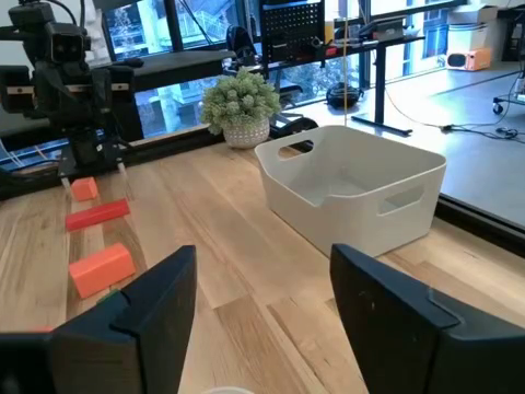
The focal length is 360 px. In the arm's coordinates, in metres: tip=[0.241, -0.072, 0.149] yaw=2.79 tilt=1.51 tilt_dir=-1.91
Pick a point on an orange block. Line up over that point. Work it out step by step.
Orange block: pixel (107, 267)
Spot straight below the gripper: below the picture
Error right in the picture ≈ -0.166 m
Error up in the picture ≈ 0.217 m
Picture right, in the arm's axes = (cos(yaw), sin(yaw)) = (cos(2.79), sin(2.79)) = (-0.939, 0.344)
Picture up, in the arm's axes = (-sin(yaw), cos(yaw)) = (-0.344, -0.939)
Move = error right × picture right + error up × picture up = -0.166 × (-0.939, 0.344) + 0.217 × (-0.344, -0.939) = (0.081, -0.261) m
Goal = tip + move = (0.241, -0.072) + (0.081, -0.261) = (0.322, -0.333) m
Length of the move = √(0.081² + (-0.261)²) = 0.273 m
Lined up already (within 0.02 m)? 0.273 ≥ 0.02, so no
